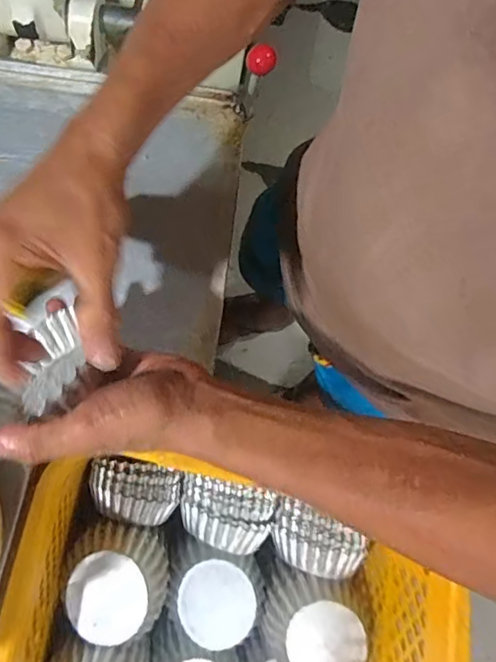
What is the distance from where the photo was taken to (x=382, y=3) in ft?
0.74

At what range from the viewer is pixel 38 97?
0.46m

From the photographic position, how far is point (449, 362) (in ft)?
1.03

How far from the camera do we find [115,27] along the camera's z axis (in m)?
0.47

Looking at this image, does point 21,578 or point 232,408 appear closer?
point 232,408

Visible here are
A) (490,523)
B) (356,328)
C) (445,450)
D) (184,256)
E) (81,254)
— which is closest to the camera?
(81,254)

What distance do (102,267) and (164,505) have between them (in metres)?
0.36

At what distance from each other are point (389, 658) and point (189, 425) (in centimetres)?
37.5

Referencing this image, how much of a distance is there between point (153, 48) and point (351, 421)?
9.97 inches

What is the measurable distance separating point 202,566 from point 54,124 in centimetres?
48.0

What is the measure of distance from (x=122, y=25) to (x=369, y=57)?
343mm

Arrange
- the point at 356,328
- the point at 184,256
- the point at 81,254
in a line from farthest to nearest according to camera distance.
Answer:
the point at 184,256
the point at 356,328
the point at 81,254

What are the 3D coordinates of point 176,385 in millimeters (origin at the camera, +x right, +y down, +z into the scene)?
(-45, 30, 307)

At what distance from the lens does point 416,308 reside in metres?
0.32

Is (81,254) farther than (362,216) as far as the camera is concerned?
No

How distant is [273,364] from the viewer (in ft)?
4.26

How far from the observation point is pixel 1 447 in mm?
273

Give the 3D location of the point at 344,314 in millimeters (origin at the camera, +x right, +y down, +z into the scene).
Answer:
(74, -18, 410)

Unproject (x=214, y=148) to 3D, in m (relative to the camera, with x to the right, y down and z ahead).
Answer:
(-0.035, -0.190, 0.482)

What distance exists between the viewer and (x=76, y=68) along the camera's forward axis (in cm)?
47.3

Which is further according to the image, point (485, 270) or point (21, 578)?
point (21, 578)

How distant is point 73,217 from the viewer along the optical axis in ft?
0.79

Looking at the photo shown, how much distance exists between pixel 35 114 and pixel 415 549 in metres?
0.48
